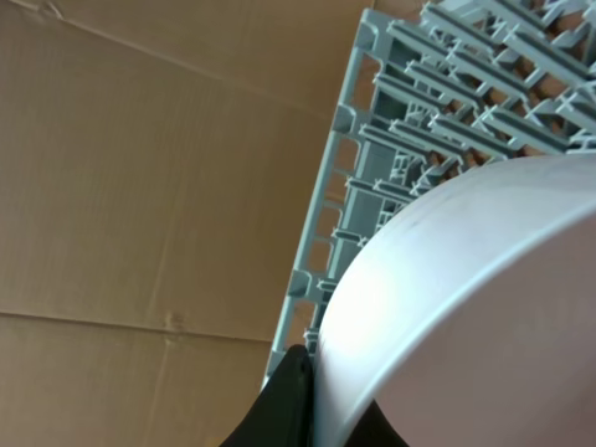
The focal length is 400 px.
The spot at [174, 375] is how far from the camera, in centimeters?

62.7 centimeters

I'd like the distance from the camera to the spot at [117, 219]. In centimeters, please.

56.6 centimeters

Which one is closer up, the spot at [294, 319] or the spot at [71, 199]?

the spot at [294, 319]

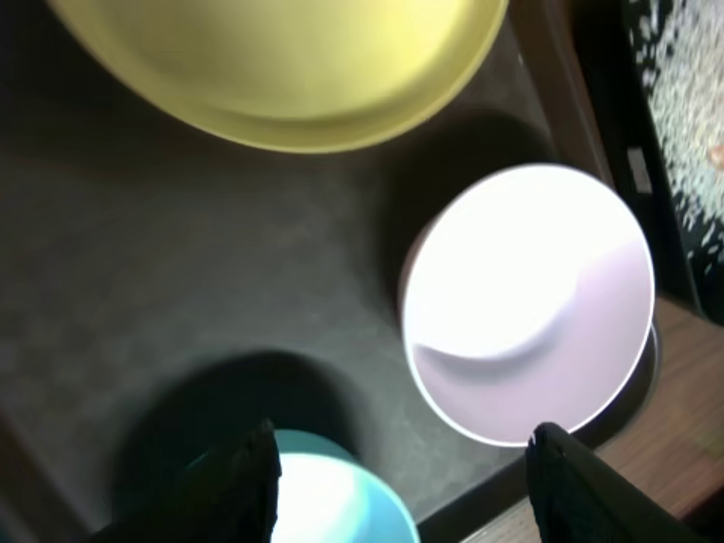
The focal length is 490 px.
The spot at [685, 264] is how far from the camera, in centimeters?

22.9 centimeters

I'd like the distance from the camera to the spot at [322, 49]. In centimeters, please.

21.0 centimeters

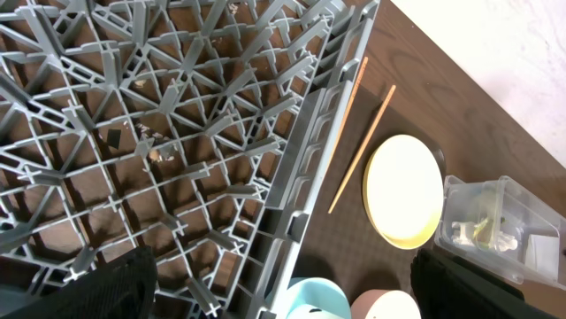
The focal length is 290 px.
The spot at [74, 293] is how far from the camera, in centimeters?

6.2 centimeters

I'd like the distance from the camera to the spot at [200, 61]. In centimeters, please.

33.9 centimeters

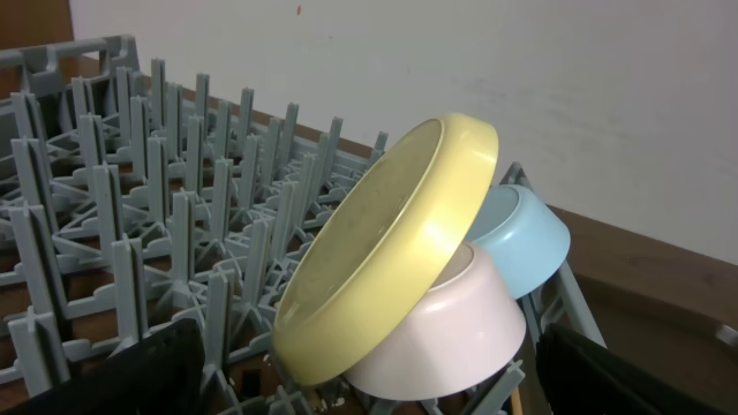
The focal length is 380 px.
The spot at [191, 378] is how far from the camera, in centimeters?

9.0 centimeters

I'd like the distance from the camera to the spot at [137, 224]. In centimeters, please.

30.8 centimeters

